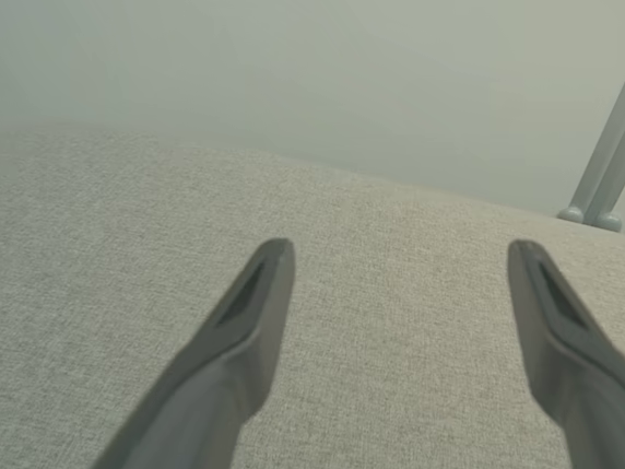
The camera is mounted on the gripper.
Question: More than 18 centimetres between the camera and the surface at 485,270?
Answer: Yes.

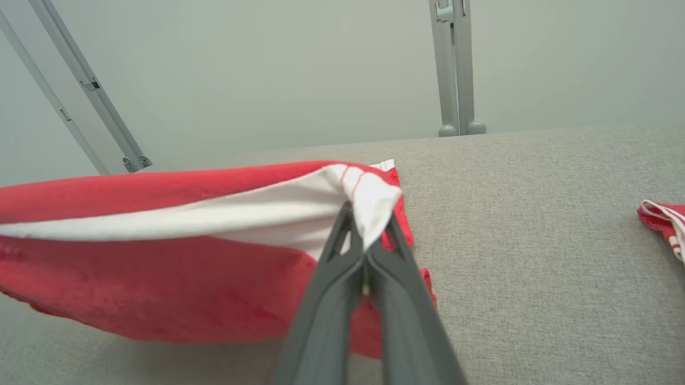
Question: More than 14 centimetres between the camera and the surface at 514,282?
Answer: Yes.

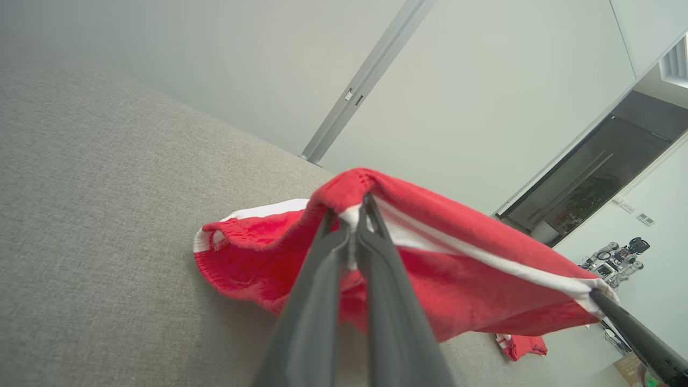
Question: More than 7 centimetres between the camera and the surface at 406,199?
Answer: Yes.

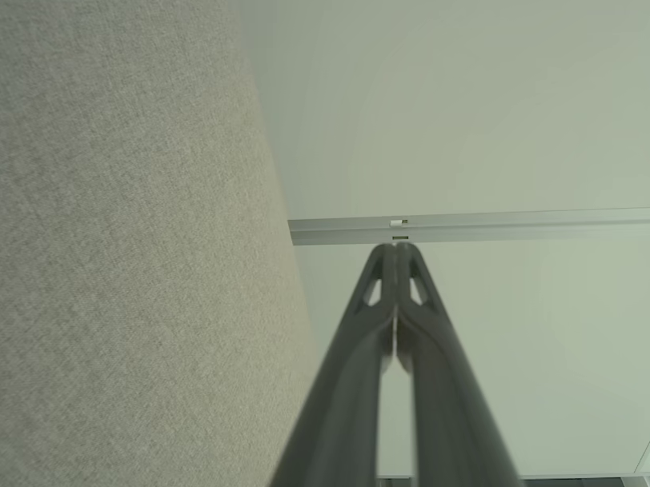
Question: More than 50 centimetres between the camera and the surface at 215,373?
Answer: No.

